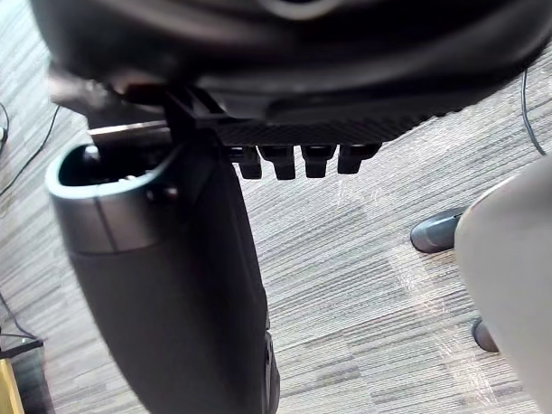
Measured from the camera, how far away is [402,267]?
0.53 meters

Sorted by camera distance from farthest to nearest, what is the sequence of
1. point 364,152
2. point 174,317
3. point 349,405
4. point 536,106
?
point 349,405, point 536,106, point 364,152, point 174,317

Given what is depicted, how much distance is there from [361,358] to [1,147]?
1591 mm

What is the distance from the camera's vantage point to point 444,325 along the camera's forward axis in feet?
1.63

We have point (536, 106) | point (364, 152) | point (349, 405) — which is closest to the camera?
point (364, 152)

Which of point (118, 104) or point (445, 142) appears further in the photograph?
point (445, 142)

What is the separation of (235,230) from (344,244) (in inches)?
21.36

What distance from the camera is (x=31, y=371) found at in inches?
41.67

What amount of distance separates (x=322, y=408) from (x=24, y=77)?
1.57m

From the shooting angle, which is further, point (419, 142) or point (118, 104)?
point (419, 142)

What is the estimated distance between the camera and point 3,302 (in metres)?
1.15

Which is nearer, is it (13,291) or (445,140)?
(445,140)

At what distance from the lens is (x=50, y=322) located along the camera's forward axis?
1008mm

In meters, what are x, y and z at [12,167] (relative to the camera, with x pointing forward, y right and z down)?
(1.137, -1.079, -0.161)

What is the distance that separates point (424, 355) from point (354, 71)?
2.040ft

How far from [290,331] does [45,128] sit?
3.751ft

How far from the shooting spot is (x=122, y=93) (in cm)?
4.8

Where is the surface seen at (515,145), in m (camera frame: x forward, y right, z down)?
(0.458, 0.419, -0.107)

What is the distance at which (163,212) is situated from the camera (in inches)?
1.67

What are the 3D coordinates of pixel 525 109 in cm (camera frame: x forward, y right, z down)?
(45.4, 43.4, -16.9)

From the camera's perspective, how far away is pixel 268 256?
0.65 m

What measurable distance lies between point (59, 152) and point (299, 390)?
110.3 centimetres

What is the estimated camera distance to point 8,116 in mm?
1160
